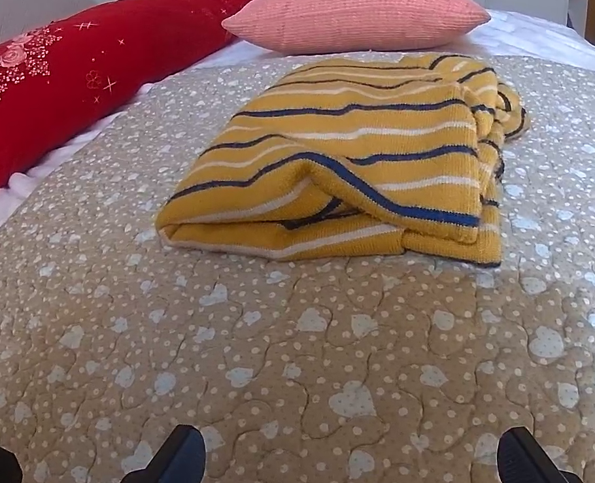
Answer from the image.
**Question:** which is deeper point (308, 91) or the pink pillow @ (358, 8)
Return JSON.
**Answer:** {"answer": "pink pillow @ (358, 8)"}

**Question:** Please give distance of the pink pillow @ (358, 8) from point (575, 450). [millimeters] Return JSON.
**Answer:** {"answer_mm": 627}

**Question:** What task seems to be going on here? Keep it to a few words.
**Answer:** Probably folding clothes or fabric

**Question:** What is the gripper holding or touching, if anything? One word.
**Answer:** Nothing

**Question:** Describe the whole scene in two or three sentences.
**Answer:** A folded mustard-yellow knit item with navy and white stripes lies on a bed covered by a tan quilt with pale hearts and dots. A pink pillow and a red pillow with a floral design are at the far side, on white bedding. Dark gripper tips show along the bottom edge.

